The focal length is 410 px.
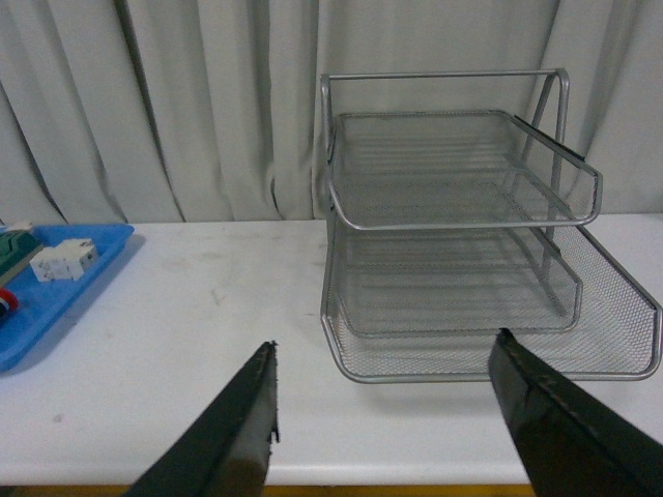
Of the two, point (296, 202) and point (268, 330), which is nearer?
point (268, 330)

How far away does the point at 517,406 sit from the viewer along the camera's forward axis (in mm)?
87

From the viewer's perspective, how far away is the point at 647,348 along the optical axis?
0.304 m

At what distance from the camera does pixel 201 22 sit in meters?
0.558

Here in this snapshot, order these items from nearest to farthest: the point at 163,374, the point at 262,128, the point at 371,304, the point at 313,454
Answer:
the point at 313,454 → the point at 163,374 → the point at 371,304 → the point at 262,128

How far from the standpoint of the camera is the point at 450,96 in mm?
639

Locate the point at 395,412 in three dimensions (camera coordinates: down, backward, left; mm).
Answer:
(155, -400, -61)

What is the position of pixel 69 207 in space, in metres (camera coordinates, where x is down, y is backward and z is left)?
(-0.084, -0.744, 0.477)

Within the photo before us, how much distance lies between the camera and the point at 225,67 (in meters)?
0.592

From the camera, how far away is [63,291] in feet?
1.921

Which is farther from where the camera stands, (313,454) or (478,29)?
(478,29)

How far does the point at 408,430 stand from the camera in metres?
0.382

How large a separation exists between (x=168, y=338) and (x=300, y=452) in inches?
9.14

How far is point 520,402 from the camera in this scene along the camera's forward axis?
86 mm

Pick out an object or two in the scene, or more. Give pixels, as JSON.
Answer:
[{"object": "rack", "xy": [457, 238]}]

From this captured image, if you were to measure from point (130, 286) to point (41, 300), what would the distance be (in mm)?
116

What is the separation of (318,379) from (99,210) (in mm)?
554

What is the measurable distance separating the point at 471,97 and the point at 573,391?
64.5cm
